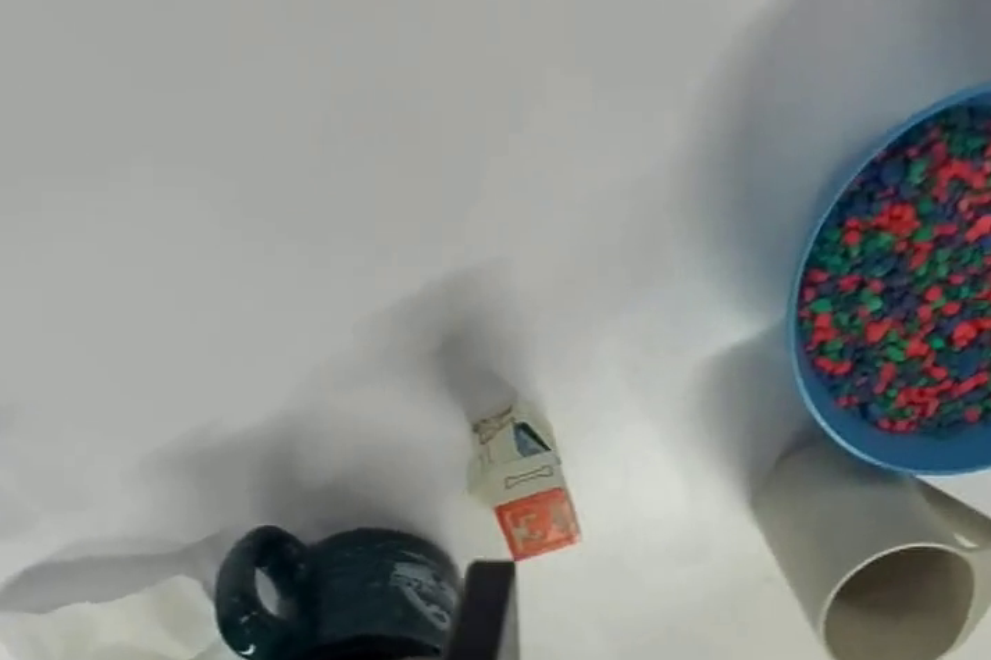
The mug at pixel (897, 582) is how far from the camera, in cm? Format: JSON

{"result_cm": 52.2}

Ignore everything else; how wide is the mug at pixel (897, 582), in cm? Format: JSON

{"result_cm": 12.4}

